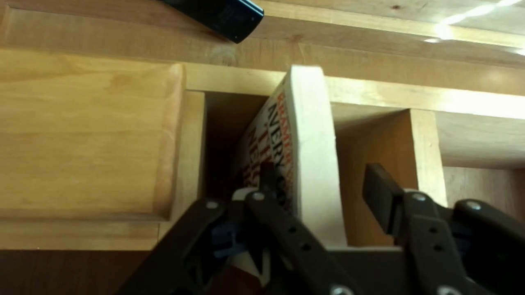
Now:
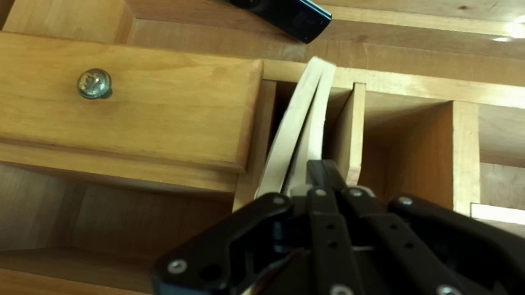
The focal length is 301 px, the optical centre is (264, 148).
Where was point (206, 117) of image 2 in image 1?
[103, 149]
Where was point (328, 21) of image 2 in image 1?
[260, 17]
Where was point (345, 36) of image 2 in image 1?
[279, 35]
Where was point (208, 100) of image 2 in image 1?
[106, 124]
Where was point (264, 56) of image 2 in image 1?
[187, 58]
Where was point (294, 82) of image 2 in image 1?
[228, 93]
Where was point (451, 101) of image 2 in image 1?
[408, 110]
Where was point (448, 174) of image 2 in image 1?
hidden
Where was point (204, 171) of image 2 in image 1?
[108, 224]
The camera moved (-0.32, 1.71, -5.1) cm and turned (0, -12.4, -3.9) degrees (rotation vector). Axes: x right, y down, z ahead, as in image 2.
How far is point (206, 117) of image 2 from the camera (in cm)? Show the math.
Same point in image 1: (103, 149)
Lens distortion: small
With the camera's turn undone = (103, 149) rotated by (0, 12.4, 3.9) degrees = (179, 141)
Shift in x = 179 - 206 = -27 px
Pixels from centre = 179 - 264 = -85 px
Depth = (focal length · move right - pixels from centre · move ahead) / shift = (301 · (-0.32) - (-85) · (-5.1)) / (-27) = (-96.32 - 433.5) / (-27) = -529.82 / (-27) = 19.6 cm
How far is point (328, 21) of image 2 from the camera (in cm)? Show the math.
Same point in image 1: (260, 17)
Lens distortion: small
With the camera's turn undone = (260, 17) rotated by (0, 12.4, 3.9) degrees = (335, 16)
Shift in x = 335 - 328 = 7 px, too small to triangulate
Depth ≈ 34.4 cm
